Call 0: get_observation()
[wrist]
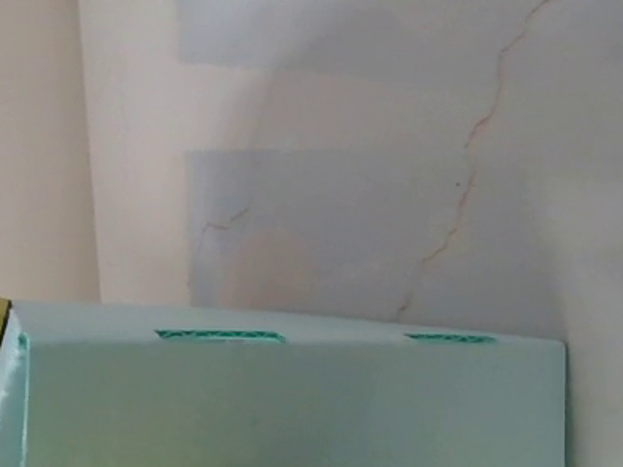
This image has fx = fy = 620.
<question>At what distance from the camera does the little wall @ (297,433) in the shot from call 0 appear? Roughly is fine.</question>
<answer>~4 in.</answer>
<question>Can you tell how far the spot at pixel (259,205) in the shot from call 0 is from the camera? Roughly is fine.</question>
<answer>~11 in.</answer>
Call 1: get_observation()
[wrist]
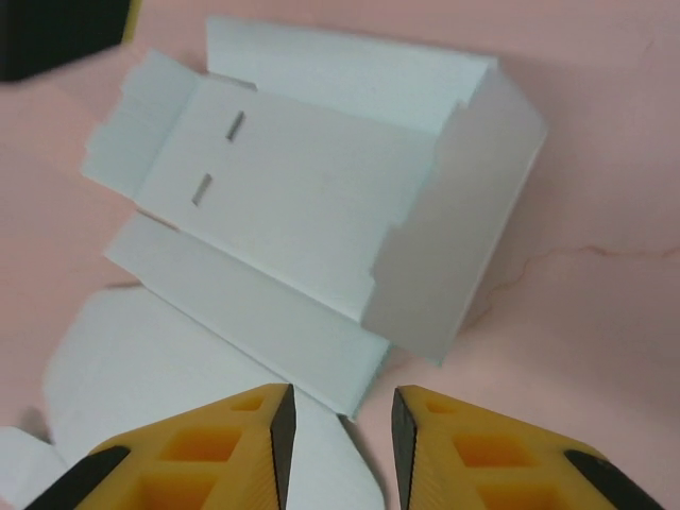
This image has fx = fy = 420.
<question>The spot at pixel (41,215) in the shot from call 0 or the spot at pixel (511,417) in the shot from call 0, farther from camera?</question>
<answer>The spot at pixel (41,215) in the shot from call 0.</answer>
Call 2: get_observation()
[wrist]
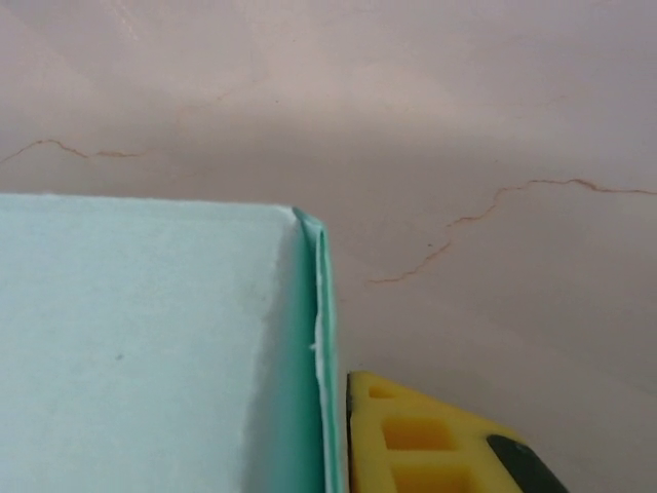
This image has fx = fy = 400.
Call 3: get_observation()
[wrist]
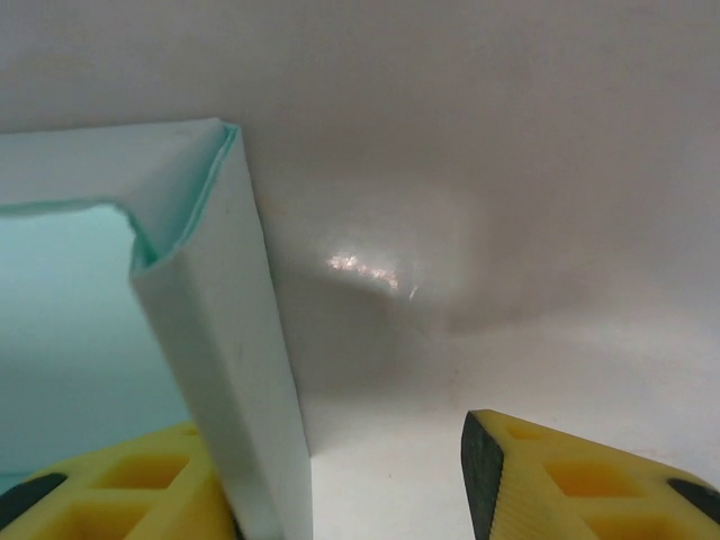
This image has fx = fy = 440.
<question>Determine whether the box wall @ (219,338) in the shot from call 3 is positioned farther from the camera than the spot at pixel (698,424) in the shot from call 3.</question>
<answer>No.</answer>
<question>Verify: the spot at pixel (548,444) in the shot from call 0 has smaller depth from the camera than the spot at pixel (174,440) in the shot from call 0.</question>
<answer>No.</answer>
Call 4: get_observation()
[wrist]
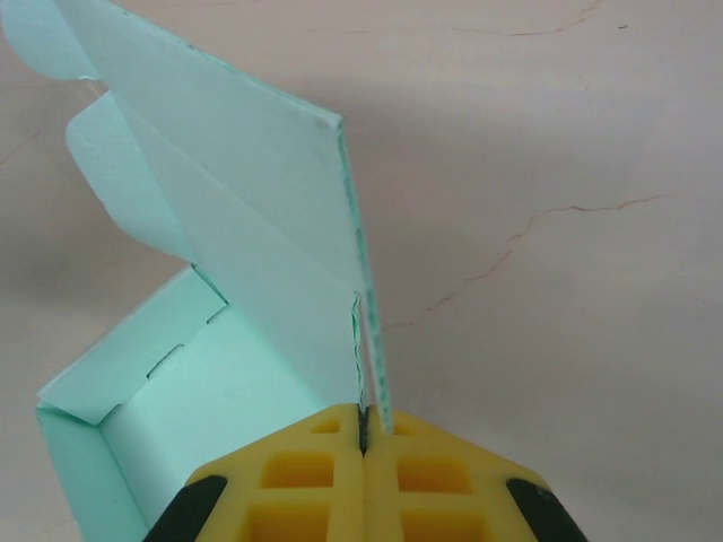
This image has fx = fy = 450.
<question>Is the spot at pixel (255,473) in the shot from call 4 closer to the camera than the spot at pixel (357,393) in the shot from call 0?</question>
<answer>Yes.</answer>
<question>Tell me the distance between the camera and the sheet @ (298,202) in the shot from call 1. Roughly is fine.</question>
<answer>~9 in.</answer>
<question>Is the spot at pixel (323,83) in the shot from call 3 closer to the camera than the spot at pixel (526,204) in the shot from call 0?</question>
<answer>Yes.</answer>
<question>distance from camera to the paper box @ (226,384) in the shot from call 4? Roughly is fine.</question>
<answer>~9 in.</answer>
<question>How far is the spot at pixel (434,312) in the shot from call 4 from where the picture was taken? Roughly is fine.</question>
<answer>~10 in.</answer>
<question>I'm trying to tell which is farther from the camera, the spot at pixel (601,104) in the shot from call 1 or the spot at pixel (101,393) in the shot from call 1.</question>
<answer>The spot at pixel (101,393) in the shot from call 1.</answer>
